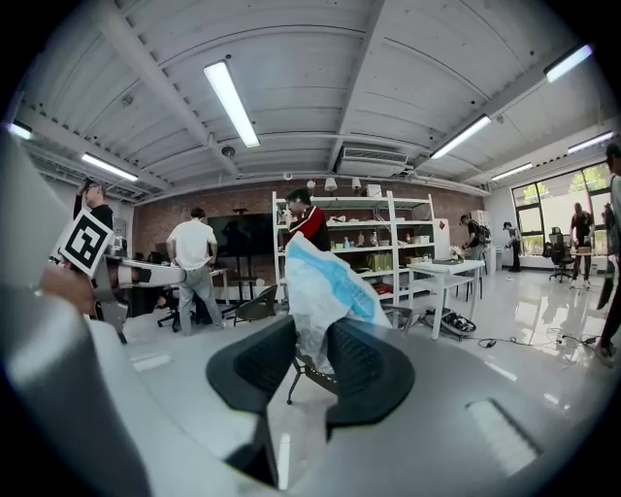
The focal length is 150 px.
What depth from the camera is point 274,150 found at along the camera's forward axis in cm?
233.8

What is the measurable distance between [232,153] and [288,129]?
906 millimetres

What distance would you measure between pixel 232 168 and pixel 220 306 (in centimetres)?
277.3

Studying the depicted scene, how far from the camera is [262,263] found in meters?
2.77

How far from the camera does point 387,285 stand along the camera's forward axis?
2515mm

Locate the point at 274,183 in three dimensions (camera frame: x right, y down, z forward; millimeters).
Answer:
(-801, -1244, 2796)

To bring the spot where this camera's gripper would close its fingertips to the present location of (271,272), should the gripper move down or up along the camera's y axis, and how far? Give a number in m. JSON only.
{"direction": "down", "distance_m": 0.483}

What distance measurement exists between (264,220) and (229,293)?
169.2 centimetres

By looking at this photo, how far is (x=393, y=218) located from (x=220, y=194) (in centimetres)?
344.2

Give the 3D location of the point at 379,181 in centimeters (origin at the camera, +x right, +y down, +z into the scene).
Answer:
(146.8, -141.3, 291.9)

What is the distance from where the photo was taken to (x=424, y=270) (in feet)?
4.59

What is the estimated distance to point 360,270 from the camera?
242.5 cm

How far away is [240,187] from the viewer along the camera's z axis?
9.073ft

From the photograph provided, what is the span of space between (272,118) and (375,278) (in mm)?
3260

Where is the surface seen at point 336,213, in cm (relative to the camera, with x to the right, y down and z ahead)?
(45.2, -63.3, 283.8)

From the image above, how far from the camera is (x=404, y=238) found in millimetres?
2848

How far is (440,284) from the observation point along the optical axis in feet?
3.74

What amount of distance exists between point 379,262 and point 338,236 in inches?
37.39

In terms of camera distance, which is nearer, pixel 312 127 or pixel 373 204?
pixel 312 127

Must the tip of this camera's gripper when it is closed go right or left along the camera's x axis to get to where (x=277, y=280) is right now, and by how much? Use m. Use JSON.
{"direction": "left", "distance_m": 0.529}

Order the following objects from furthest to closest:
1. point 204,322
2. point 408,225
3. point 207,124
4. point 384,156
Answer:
point 408,225, point 384,156, point 204,322, point 207,124

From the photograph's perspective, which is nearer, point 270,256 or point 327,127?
point 327,127

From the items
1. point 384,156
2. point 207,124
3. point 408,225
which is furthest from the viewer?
point 408,225

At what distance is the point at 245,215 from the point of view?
2.31 m

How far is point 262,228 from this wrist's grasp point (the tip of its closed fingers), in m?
2.39

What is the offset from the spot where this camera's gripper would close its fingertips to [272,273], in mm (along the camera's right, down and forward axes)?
(-800, 502, 2663)

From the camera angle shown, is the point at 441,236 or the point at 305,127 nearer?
the point at 305,127
